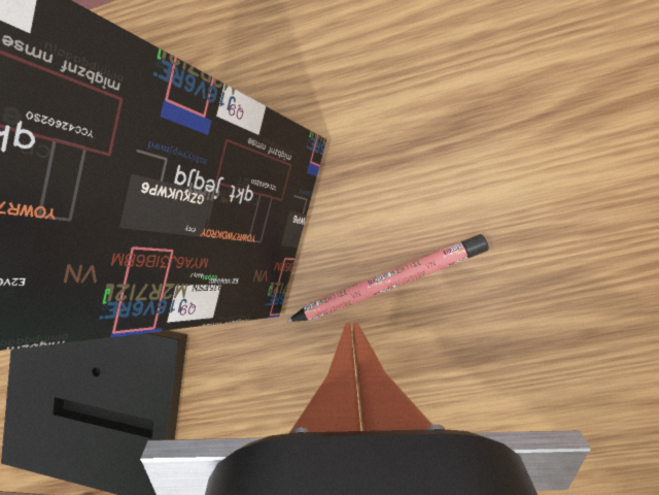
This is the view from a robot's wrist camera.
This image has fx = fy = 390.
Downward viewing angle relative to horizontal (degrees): 81°
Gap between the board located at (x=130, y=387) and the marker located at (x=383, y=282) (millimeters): 79 mm
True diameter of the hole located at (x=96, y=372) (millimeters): 7 mm
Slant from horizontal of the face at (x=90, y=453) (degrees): 0°
